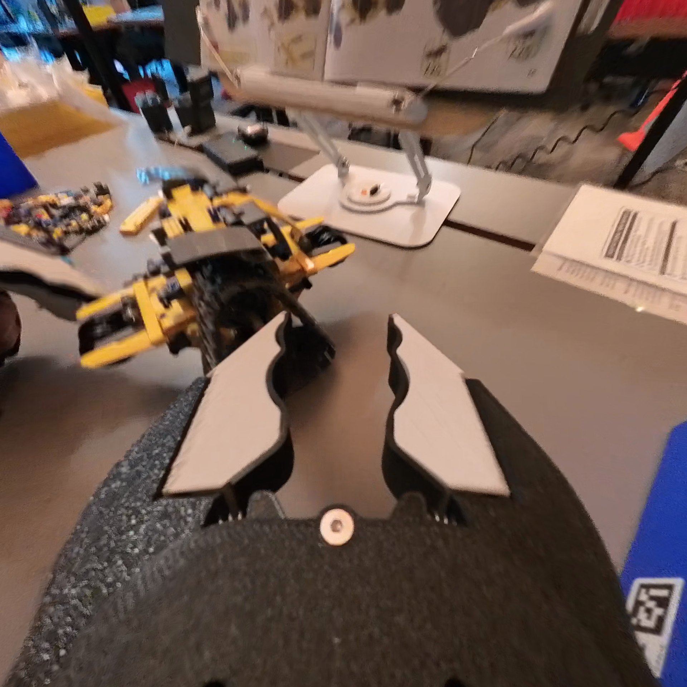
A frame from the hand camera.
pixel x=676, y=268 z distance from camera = 29.2 centimeters
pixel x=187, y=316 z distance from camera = 18.1 centimeters
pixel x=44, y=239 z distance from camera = 37.9 centimeters
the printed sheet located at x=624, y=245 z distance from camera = 31.9 centimeters
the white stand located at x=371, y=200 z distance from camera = 38.7 centimeters
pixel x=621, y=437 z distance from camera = 19.8 centimeters
